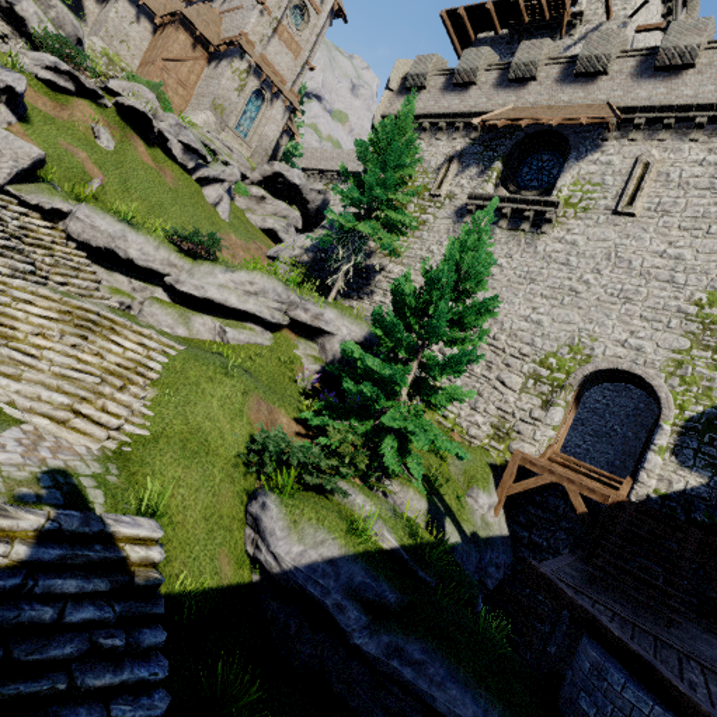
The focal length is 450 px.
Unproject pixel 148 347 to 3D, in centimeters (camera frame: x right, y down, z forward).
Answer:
(-510, -27, 1066)

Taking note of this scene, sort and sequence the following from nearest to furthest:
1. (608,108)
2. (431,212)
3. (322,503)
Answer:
(322,503) < (608,108) < (431,212)

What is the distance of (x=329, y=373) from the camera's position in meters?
15.3

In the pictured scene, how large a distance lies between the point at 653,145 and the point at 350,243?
12282mm

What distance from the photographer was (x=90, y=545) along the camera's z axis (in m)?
5.50

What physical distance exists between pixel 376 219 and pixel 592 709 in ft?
59.7

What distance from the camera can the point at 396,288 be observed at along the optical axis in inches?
468

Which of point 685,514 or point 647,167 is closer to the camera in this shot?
point 685,514

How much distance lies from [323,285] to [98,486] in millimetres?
16514

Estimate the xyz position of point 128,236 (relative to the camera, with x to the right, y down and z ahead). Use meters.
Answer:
(-7.07, -3.74, 13.45)

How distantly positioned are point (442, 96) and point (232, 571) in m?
24.5

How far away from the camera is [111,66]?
99.8 ft

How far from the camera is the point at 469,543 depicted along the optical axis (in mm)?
12325

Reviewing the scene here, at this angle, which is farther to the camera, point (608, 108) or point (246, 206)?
point (246, 206)

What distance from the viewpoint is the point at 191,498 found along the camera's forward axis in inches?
316

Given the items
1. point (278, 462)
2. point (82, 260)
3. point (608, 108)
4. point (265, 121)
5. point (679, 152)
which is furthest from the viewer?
point (265, 121)

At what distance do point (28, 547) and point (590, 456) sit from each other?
33637 millimetres

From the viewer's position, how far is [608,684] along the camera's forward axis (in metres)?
6.48

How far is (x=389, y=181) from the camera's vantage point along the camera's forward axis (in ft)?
60.6

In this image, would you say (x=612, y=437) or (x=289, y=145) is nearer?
(x=612, y=437)

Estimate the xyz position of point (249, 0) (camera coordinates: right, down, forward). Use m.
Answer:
(-8.11, -26.35, 32.49)

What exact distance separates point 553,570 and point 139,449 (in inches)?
339

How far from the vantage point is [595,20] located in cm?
2684
